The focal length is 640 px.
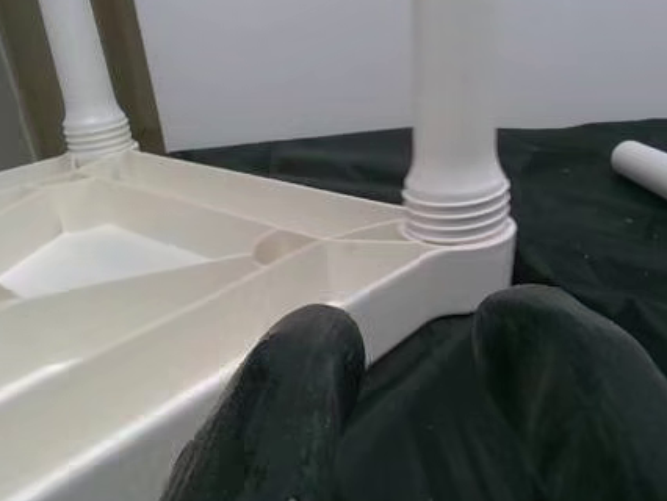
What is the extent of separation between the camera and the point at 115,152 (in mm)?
480

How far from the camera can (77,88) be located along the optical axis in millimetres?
481

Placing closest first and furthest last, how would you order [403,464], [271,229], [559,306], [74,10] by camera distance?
[559,306], [403,464], [271,229], [74,10]

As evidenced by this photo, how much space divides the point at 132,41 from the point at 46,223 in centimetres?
28.4

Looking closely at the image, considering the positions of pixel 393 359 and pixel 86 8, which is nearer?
pixel 393 359

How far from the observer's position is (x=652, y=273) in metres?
0.303

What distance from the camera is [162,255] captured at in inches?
14.69

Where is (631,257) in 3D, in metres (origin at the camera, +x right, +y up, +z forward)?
(0.154, -0.004, 0.319)

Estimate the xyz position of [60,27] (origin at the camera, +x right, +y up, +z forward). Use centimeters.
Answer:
(-19.5, 15.9, 46.3)

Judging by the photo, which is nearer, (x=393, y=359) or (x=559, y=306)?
(x=559, y=306)

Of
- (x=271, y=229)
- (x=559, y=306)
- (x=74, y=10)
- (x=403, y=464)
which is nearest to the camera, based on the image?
(x=559, y=306)

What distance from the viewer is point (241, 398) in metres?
0.070

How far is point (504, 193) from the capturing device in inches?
10.44

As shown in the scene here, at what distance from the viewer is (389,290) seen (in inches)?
10.10

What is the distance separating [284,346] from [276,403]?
13mm

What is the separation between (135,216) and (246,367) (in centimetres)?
35.2

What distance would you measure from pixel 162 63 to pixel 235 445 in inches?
24.77

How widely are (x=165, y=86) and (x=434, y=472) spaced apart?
550 millimetres

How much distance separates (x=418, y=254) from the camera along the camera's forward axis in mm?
259

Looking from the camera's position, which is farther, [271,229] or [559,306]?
[271,229]

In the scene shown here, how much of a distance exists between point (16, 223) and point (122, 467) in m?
0.269

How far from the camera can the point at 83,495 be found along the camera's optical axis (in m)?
0.161

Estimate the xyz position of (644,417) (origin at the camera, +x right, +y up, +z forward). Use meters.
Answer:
(0.031, -0.017, 0.061)
